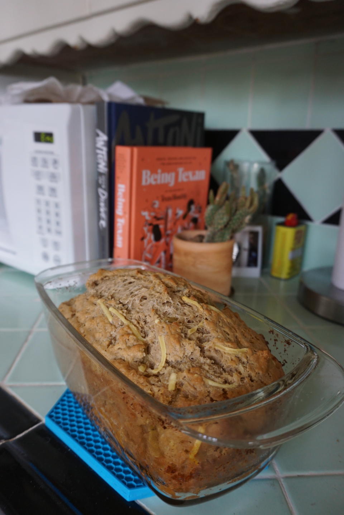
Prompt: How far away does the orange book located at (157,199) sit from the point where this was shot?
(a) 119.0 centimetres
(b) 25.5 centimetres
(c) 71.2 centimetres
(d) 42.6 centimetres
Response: (c)

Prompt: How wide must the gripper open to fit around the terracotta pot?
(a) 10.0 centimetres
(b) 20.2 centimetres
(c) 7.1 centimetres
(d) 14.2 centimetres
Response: (a)

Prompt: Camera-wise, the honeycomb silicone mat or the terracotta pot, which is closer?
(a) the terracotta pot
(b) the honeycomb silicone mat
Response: (b)

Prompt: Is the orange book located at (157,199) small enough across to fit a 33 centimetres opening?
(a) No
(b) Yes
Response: (b)

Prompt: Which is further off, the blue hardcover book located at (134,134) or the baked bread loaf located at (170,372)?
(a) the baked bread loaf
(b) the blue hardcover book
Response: (b)

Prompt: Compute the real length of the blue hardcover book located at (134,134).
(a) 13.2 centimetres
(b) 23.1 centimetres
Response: (b)

